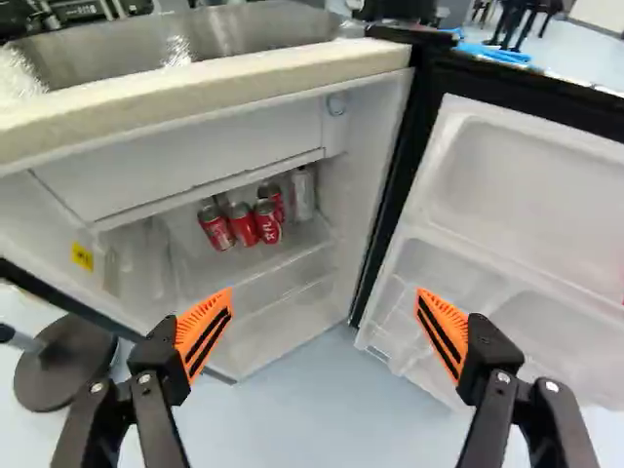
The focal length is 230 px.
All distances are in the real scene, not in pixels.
(1) Could you work out the distance between the point at x=470, y=112 and the point at x=486, y=31?
Solution: About 200.7 inches.
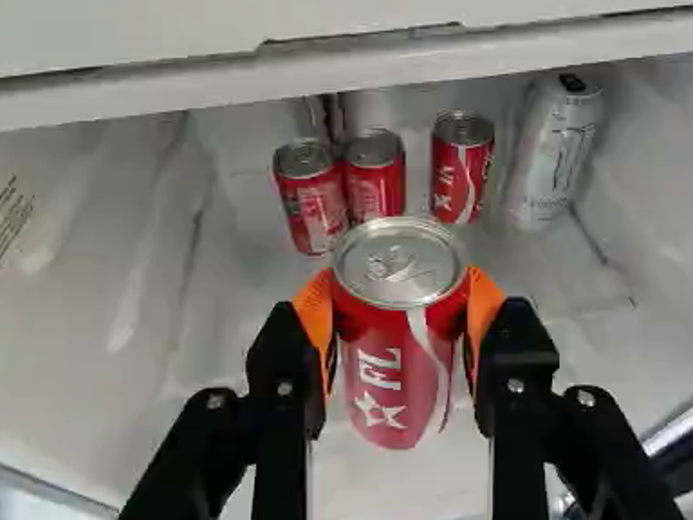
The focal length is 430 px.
(2) Could you work out the distance between the point at x=53, y=470 and the point at x=473, y=340?
Solution: About 9.2 inches.
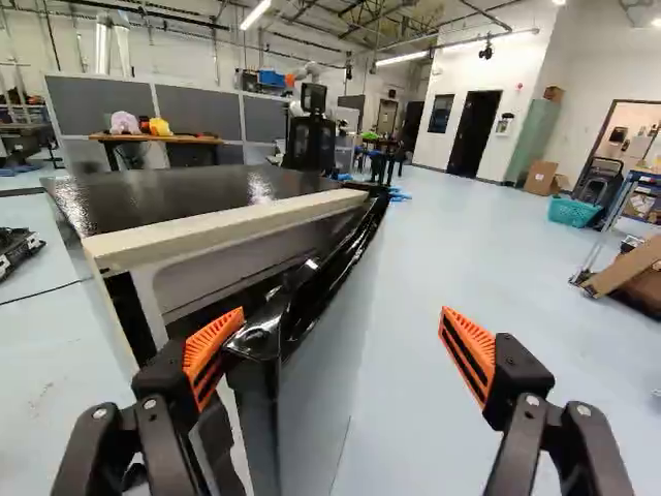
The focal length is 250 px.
(3) Could you work out the distance between the point at x=531, y=189 and the point at x=441, y=415?
Solution: About 245.8 inches.
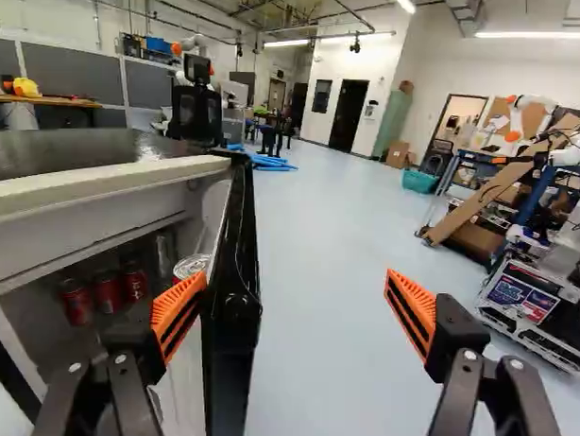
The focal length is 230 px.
(4) Could you work out the distance between the point at x=473, y=68 and the point at x=281, y=7?
Solution: About 224.6 inches.
